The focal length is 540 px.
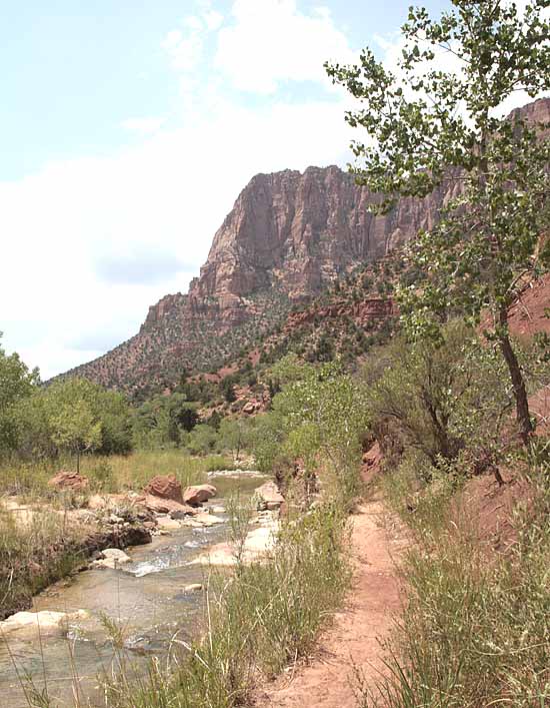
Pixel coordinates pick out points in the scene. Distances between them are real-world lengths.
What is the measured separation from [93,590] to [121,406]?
30.2 meters

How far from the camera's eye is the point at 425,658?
2738 mm

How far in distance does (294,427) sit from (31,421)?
13569 mm

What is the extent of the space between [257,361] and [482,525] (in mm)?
69926

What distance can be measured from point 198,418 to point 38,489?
49.2 meters

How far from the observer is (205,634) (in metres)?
4.10

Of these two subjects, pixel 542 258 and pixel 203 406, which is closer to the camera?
pixel 542 258

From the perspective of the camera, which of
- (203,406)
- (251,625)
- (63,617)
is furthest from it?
(203,406)

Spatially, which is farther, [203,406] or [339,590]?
[203,406]

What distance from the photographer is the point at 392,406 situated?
13.2m

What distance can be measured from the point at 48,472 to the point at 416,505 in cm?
1478

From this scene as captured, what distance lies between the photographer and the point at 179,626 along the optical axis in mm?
6945

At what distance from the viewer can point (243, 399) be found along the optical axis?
215 feet

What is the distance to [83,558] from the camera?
1093 centimetres

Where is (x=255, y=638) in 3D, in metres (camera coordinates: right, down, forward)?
(-0.15, 2.25, 4.26)

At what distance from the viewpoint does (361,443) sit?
18.8 metres

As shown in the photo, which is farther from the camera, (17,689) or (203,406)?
(203,406)

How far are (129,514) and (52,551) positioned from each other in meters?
4.78

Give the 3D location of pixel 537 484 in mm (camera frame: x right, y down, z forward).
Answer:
(1568, 777, 3217)

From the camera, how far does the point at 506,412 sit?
6559mm

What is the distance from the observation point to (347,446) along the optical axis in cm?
1339

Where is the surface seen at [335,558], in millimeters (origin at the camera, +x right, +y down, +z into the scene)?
(707, 2384, 6293)

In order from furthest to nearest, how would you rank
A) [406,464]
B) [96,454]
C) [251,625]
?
1. [96,454]
2. [406,464]
3. [251,625]
